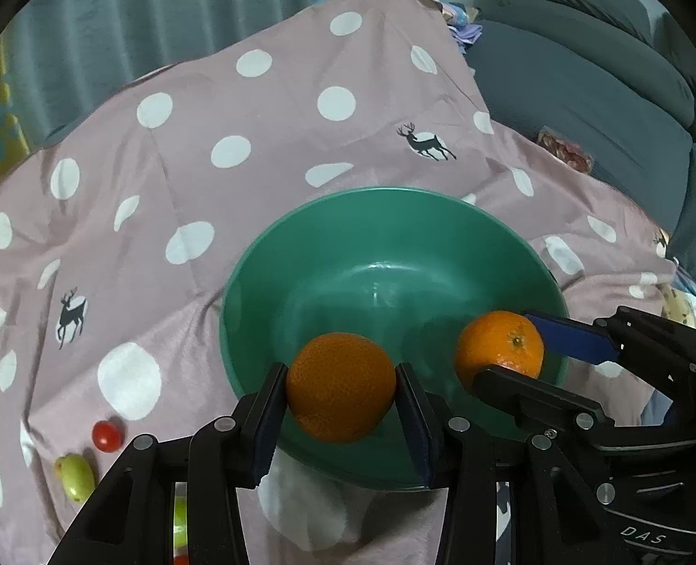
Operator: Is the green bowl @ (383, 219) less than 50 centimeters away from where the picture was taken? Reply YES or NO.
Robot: YES
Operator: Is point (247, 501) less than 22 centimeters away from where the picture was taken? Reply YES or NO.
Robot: YES
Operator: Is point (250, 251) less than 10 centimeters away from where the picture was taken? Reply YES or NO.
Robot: NO
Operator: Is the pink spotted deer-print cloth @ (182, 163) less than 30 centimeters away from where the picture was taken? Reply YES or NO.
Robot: NO
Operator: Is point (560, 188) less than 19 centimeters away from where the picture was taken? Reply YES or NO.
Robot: NO
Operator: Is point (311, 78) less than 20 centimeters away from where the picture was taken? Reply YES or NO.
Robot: NO
